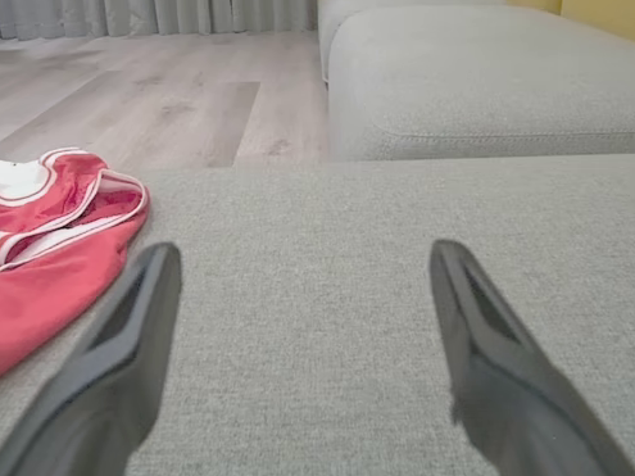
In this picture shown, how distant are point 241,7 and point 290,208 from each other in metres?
3.58

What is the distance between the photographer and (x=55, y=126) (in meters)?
1.98

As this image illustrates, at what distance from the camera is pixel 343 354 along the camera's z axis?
276mm

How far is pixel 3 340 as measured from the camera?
0.27 meters

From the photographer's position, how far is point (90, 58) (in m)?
3.03

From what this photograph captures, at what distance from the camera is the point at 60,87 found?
2.46 meters

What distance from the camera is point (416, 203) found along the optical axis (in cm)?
41.4

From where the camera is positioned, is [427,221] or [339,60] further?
[339,60]

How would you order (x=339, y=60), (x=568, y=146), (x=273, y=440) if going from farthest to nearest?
(x=339, y=60) > (x=568, y=146) > (x=273, y=440)

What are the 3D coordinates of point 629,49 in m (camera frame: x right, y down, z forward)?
(0.510, -0.308, 1.014)

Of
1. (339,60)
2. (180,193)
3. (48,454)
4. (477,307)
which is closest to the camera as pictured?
(48,454)

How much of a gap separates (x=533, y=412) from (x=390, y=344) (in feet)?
0.69

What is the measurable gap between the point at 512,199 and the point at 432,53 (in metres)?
0.64

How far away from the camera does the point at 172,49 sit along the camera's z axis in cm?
326.5

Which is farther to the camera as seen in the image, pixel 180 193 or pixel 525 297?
pixel 180 193

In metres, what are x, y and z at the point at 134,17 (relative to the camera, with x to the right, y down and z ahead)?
(-1.101, -1.330, 3.692)

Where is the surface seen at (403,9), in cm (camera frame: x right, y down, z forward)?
(21.6, -56.9, 154.3)

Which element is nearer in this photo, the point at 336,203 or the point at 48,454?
the point at 48,454

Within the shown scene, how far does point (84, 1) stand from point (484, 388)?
409.0 centimetres

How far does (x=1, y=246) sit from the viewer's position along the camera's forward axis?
0.34 metres

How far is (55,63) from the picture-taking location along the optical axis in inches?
117.36

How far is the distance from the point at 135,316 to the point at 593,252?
0.31 meters
